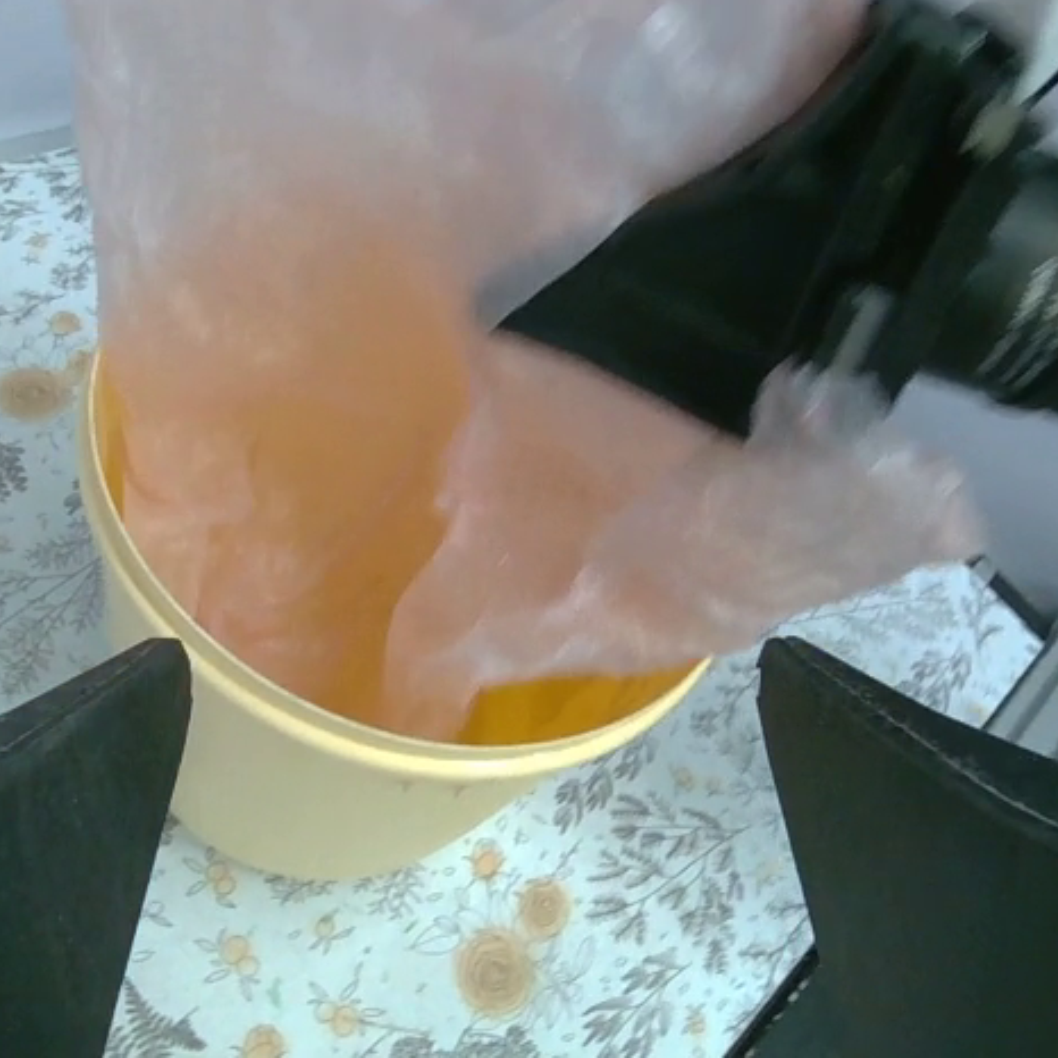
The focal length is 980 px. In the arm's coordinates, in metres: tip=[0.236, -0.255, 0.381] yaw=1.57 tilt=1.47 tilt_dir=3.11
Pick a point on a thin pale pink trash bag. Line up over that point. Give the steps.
Thin pale pink trash bag: at (491, 94)
Spot straight below the gripper: (232, 993)
Gap right in the image ≈ 0.003 m
Gap up in the image ≈ 0.148 m
Image right, in the arm's axes = (cos(yaw), sin(yaw)) = (cos(1.57), sin(1.57)) = (0.001, 1.000)
Image up, in the arm's axes = (-sin(yaw), cos(yaw)) = (-1.000, 0.001)
Move = gap right * image right + gap up * image up = 0.003 * (0.001, 1.000) + 0.148 * (-1.000, 0.001) = (-0.148, 0.003) m
Goal = tip + move = (0.236, -0.255) + (-0.148, 0.003) = (0.088, -0.252) m
Distance to move = sqrt((-0.148)^2 + 0.003^2) = 0.148 m
Lined up already (within 0.02 m)? 0.148 >= 0.02, so no
